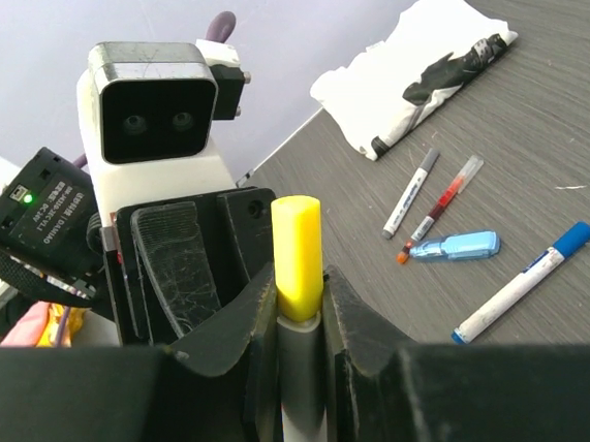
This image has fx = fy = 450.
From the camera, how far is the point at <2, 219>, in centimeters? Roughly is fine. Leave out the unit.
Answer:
22
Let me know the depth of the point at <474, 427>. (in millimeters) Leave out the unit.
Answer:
30
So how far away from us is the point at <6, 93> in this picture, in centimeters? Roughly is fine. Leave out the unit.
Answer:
69
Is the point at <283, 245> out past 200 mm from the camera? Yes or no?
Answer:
no
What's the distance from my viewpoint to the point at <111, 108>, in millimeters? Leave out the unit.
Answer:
156
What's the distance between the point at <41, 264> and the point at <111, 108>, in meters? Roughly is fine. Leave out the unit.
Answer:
0.13
